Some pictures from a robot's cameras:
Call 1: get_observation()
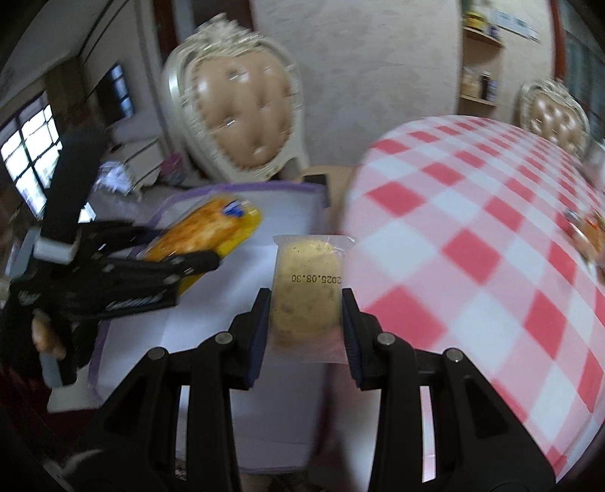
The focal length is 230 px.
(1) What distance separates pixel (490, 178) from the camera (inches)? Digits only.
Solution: 11.4
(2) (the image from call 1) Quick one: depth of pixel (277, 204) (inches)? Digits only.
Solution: 11.5
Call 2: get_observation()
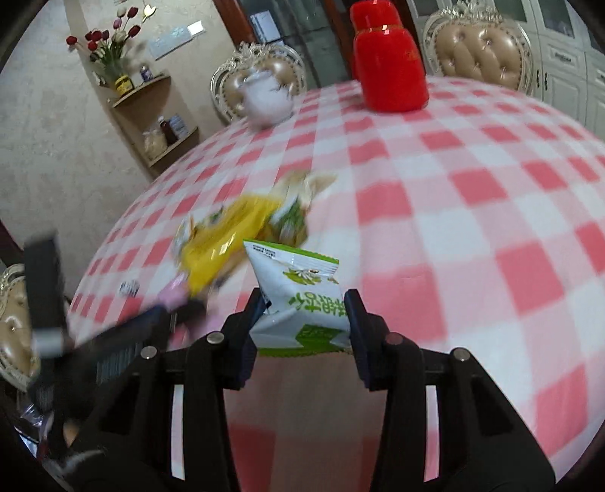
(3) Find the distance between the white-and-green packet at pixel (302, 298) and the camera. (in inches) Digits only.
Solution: 3.8
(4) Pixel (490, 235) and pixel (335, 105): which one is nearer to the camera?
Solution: pixel (490, 235)
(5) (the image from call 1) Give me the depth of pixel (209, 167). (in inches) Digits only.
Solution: 21.8
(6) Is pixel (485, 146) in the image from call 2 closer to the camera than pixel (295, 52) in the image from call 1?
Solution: Yes.
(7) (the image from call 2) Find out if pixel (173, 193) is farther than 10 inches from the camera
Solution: Yes.
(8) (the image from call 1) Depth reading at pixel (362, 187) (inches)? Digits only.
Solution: 11.1
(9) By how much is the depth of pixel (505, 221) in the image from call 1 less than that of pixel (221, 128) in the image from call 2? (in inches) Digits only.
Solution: 39.9
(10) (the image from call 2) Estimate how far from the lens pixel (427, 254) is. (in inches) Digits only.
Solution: 6.7
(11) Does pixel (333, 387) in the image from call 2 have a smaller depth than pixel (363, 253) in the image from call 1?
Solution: Yes.
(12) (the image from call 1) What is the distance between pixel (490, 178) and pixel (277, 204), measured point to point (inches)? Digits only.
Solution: 13.8
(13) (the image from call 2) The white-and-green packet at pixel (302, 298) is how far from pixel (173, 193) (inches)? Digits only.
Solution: 20.8
